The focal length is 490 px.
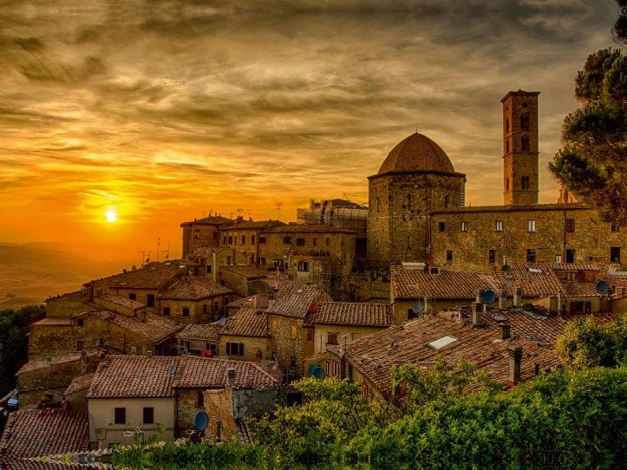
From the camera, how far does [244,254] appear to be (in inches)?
2175

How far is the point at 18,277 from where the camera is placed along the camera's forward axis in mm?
46709

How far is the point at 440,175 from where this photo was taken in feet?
159

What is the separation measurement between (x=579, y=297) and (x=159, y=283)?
31993 millimetres

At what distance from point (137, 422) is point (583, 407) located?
58.6 ft

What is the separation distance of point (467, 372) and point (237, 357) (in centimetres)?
2089

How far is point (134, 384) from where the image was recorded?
20980 millimetres

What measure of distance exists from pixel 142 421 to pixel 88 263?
6031 cm

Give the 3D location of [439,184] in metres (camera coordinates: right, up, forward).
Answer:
(12.44, 5.02, 48.34)

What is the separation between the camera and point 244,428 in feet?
51.0

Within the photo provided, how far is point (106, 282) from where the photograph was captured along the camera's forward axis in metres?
41.2

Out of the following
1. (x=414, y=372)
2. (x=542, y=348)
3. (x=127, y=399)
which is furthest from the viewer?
(x=127, y=399)

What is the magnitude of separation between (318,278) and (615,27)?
103ft

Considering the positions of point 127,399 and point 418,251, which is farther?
point 418,251

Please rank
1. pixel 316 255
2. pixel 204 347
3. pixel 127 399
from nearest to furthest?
1. pixel 127 399
2. pixel 204 347
3. pixel 316 255

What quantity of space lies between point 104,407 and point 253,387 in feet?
22.2

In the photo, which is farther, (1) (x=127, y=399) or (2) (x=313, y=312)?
(2) (x=313, y=312)

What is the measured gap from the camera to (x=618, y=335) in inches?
396

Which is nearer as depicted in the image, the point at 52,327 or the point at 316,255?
the point at 52,327

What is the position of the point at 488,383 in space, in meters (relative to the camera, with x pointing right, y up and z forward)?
(3.07, -2.61, 8.59)

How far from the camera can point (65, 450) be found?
62.2 ft

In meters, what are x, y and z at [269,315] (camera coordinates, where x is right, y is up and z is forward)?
(-2.55, -4.63, 28.01)

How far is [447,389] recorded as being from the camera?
994 centimetres
